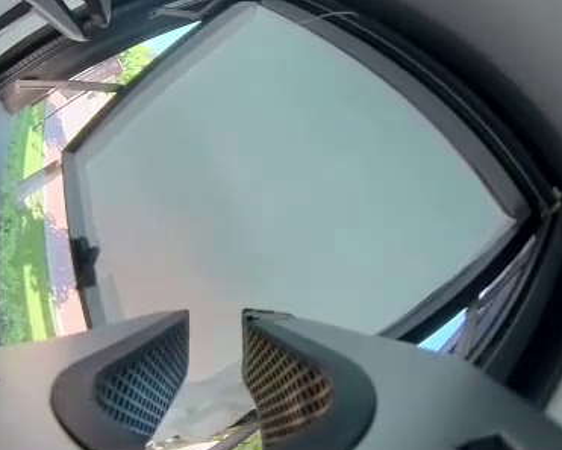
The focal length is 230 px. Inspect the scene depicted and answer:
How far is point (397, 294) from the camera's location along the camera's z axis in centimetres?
33.2

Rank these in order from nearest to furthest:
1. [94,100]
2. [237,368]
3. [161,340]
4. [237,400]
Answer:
[161,340]
[237,400]
[237,368]
[94,100]

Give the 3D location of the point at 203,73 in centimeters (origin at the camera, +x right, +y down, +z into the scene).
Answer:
(-17.2, -37.4, 46.9)

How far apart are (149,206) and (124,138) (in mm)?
236

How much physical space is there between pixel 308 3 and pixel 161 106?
0.415 metres

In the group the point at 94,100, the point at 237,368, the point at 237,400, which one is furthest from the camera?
the point at 94,100

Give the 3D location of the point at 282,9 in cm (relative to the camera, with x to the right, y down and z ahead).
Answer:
(3.9, -51.8, 43.5)

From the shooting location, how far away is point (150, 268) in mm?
399

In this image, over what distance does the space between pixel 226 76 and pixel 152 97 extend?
218 mm

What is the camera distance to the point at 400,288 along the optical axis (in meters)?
0.333

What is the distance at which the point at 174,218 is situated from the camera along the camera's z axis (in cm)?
41.0

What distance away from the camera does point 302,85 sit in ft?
1.378

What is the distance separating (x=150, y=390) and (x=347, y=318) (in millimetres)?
306

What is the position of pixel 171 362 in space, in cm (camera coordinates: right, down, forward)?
(-4.6, 6.6, 9.1)

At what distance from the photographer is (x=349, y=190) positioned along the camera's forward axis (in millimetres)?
372

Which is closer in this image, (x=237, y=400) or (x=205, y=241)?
(x=237, y=400)

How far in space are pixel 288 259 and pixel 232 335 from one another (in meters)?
0.152

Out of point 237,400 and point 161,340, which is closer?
point 161,340

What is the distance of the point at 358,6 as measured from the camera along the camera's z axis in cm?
29.9

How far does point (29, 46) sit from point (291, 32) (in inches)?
25.25

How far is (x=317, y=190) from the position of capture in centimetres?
38.0

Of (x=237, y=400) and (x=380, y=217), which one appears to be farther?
(x=380, y=217)

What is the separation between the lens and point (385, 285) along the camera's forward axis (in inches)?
13.27
